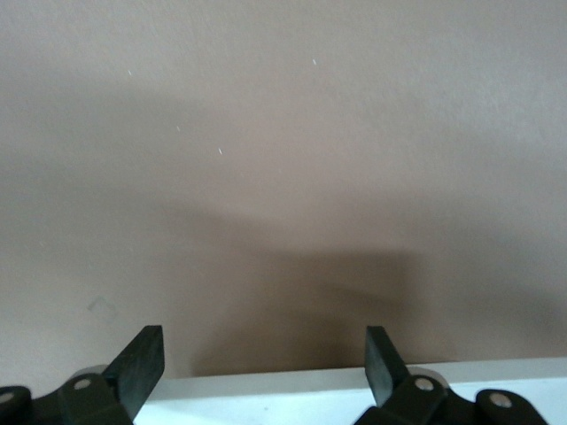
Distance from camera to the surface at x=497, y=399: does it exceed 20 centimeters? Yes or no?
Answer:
no
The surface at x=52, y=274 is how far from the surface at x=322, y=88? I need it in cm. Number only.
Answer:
27.9
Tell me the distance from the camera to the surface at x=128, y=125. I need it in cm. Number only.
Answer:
26.0
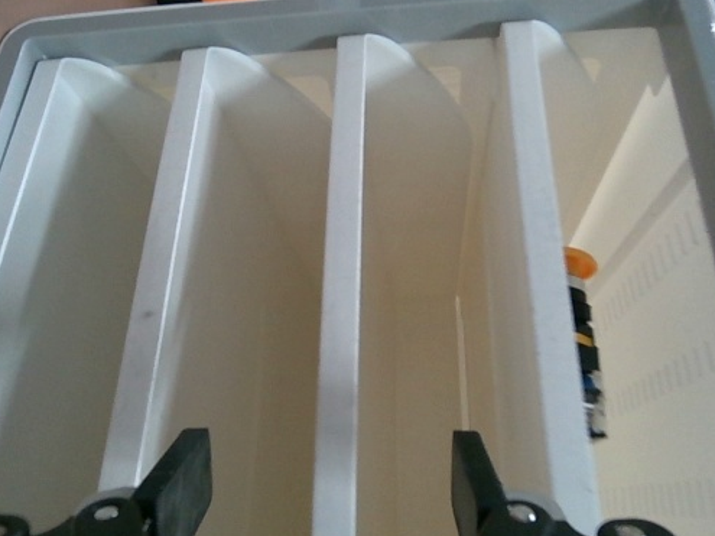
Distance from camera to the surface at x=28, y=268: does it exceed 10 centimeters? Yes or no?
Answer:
yes
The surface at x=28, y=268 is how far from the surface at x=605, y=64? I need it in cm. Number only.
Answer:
25.7
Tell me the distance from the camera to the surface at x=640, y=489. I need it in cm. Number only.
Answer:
25.6
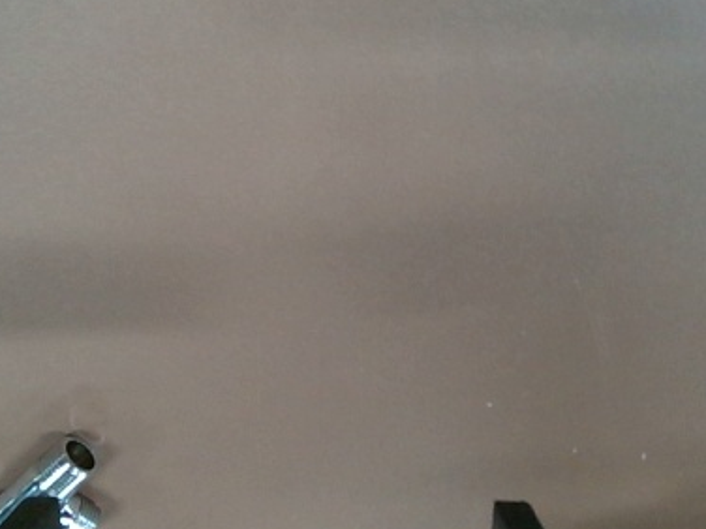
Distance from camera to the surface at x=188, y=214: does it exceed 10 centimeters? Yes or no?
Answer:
yes
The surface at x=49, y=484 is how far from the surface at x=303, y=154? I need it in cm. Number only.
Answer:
16.0
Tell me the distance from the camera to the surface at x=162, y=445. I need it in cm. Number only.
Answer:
29.8
